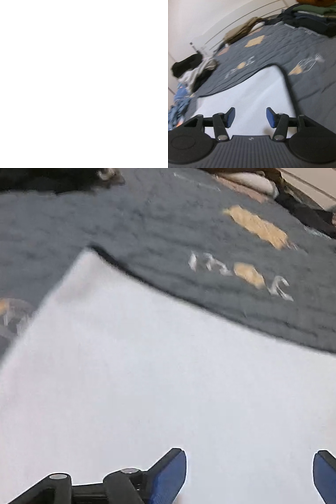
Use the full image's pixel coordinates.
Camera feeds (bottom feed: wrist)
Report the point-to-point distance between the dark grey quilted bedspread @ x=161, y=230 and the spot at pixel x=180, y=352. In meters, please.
0.336 meters

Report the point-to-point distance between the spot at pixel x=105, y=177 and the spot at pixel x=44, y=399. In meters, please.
0.573 meters

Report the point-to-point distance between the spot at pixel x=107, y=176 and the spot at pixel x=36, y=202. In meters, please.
0.208 meters

